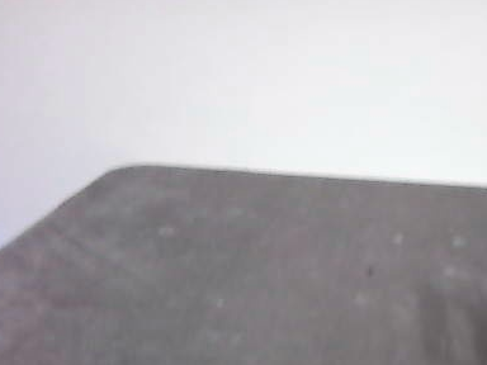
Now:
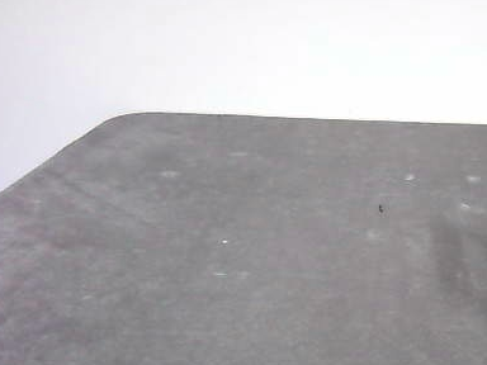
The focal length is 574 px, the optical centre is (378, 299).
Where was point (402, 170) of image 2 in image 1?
[391, 231]
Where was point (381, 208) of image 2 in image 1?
[370, 271]
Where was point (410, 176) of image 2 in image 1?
[399, 238]
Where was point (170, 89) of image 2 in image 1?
[170, 144]
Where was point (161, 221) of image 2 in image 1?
[159, 280]
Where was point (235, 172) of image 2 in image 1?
[231, 231]
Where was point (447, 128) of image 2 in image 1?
[435, 189]
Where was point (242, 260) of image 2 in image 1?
[236, 323]
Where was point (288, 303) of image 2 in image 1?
out of view
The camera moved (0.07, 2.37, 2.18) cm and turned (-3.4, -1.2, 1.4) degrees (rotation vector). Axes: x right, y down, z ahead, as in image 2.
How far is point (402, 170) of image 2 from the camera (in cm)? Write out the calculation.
Same point in image 1: (391, 231)
Lens distortion: small
With the camera's turn undone = (391, 231) rotated by (3.4, 1.2, -1.4) degrees = (401, 196)
Shift in y = 196 - 170 = 26 px
Pixels from centre = 196 - 299 = -103 px
Depth = (focal length * move down - pixels from centre * move ahead) / shift = (574 * 2.37 - (-103) * 2.18) / 26 = (1360.38 - (-224.54)) / 26 = 1584.92 / 26 = 61.0 cm
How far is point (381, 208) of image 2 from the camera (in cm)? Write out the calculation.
Same point in image 1: (370, 271)
Lens distortion: small
With the camera's turn undone = (370, 271) rotated by (3.4, 1.2, -1.4) degrees = (381, 237)
Shift in y = 237 - 208 = 29 px
Pixels from centre = 237 - 299 = -62 px
Depth = (focal length * move down - pixels from centre * move ahead) / shift = (574 * 2.37 - (-62) * 2.18) / 29 = (1360.38 - (-135.16)) / 29 = 1495.54 / 29 = 51.6 cm
